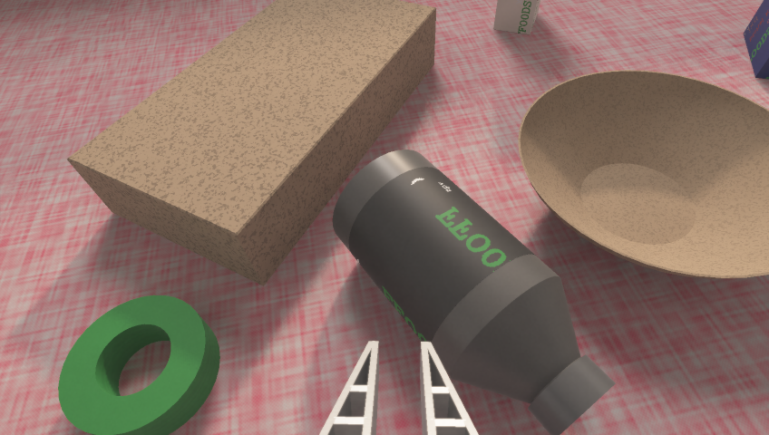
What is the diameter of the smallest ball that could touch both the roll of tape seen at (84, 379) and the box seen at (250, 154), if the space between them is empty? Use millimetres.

~29 mm.

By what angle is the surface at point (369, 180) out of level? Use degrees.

~22 degrees.

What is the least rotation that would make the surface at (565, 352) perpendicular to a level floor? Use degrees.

~53 degrees.

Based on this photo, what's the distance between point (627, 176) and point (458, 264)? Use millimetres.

~156 mm.

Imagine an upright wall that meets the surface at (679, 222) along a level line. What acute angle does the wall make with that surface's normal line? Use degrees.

~0 degrees.

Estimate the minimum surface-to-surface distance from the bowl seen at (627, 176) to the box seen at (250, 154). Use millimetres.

~89 mm.

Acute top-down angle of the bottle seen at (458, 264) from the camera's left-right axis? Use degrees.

~55 degrees.

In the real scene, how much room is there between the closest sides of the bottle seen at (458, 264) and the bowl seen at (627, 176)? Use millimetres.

~24 mm.

